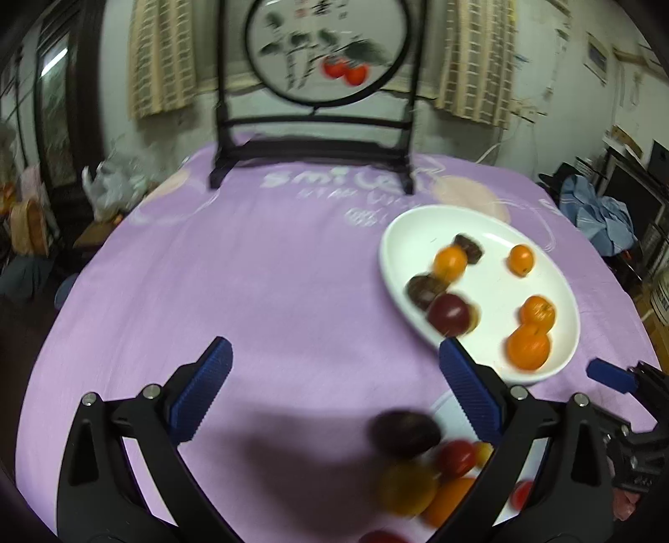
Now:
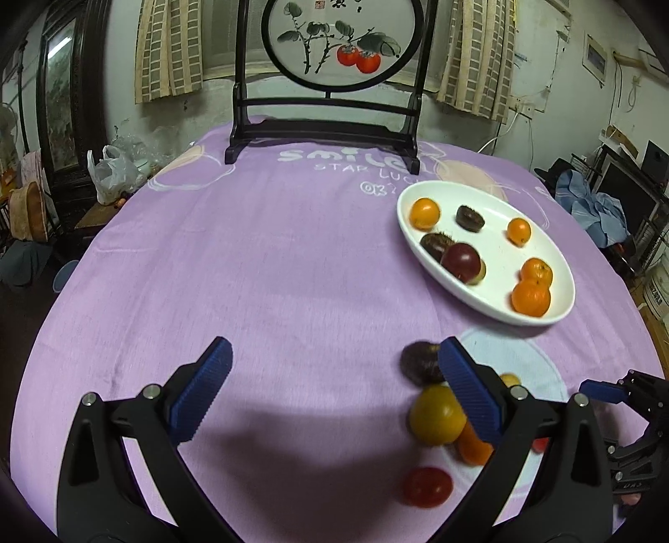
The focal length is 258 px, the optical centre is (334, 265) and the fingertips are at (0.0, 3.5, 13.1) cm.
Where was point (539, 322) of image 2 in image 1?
[536, 378]
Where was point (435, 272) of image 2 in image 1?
[418, 330]
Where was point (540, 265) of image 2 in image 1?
[542, 305]
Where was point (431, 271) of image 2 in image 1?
[414, 327]
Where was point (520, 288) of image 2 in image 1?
[518, 337]
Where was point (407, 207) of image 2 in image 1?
[394, 243]
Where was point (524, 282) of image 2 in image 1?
[522, 329]
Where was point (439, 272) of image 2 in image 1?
[421, 331]
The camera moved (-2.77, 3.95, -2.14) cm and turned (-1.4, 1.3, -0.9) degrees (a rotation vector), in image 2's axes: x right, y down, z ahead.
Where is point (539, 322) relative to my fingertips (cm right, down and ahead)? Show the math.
Match in image 1: (536, 378)
Lens distortion: too large to triangulate
Estimated depth ≈ 17.0 cm
Right of the camera ≈ 18.1 cm
Down from the camera ≈ 5.1 cm
Offset = (right, down, depth) - fingertips = (18.1, 5.1, 17.0) - (0.0, 3.5, 13.1) = (18.1, 1.6, 3.9) cm
Between the fingers? no
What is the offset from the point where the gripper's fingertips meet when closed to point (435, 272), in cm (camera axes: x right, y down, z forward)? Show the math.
Match in image 1: (418, 330)
Lens distortion: small
Corrected for the turn = (418, 330) rotated by (1.4, -1.3, 0.9) degrees = (410, 324)
Parallax in y = 324 - 272 = 52 px
Pixels from centre = 324 - 265 = 59 px
Depth = (focal length × move down - pixels from centre × move ahead) / parallax = (258 × 3.95 - 59 × (-2.14)) / 52 = (1019.1 - (-126.26)) / 52 = 1145.36 / 52 = 22.0 cm
Right of the camera ≈ 9.1 cm
Down from the camera ≈ 0.7 cm
Offset = (right, down, depth) - fingertips = (9.1, 0.7, 22.0) - (0.0, 3.5, 13.1) = (9.1, -2.8, 8.9) cm
Between the fingers? no
